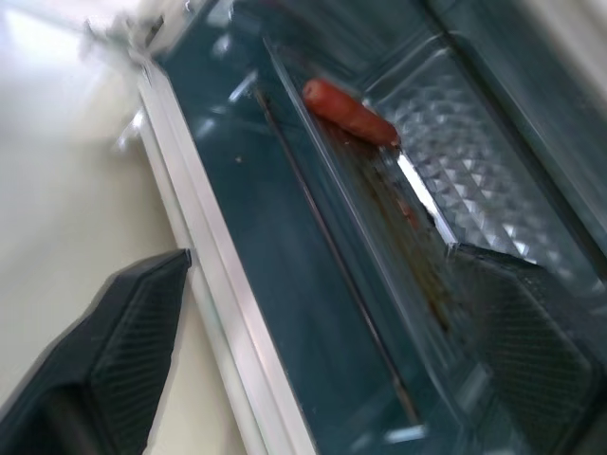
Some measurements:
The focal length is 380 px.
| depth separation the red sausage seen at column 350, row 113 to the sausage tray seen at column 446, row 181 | 7.4 centimeters |
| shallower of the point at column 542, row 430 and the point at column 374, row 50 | The point at column 542, row 430 |
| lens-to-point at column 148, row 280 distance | 7.5 centimeters |
